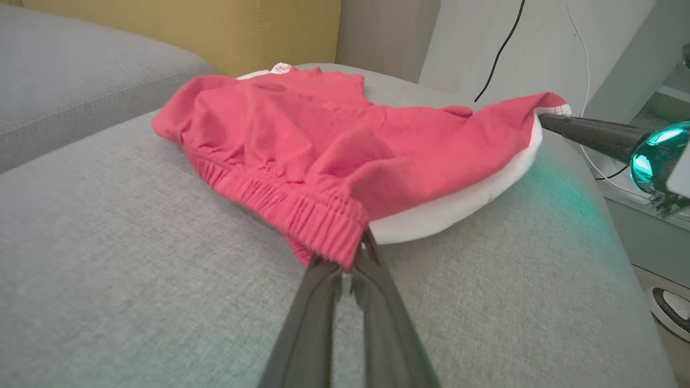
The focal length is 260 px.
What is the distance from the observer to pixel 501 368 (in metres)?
0.119

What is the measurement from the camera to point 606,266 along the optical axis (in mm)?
185

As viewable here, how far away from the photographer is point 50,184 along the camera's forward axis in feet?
0.525

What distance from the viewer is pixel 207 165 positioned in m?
0.160

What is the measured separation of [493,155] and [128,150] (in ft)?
0.914

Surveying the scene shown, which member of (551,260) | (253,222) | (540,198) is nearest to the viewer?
(253,222)

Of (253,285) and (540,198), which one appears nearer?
(253,285)

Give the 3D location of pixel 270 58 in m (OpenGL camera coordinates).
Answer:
(-0.152, 0.298, -0.525)

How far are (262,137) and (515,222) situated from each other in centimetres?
19.4

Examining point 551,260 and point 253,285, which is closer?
point 253,285

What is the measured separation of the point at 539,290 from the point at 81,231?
0.263m

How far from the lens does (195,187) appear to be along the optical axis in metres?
0.168

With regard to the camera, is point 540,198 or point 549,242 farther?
point 540,198

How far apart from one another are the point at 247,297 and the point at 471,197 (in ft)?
0.487

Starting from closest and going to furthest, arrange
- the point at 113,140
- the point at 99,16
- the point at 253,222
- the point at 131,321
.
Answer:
1. the point at 131,321
2. the point at 253,222
3. the point at 113,140
4. the point at 99,16

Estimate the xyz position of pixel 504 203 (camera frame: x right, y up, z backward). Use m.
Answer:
(0.131, 0.002, -0.216)

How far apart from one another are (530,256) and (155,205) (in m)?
0.242

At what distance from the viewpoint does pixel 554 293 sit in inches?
6.27

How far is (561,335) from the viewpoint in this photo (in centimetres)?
13.9

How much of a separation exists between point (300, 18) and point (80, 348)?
621 mm

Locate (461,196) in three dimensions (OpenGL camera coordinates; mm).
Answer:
(76, 6, -173)

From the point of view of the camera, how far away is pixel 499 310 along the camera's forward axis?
14.2 cm

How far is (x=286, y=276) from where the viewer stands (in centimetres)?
13.1
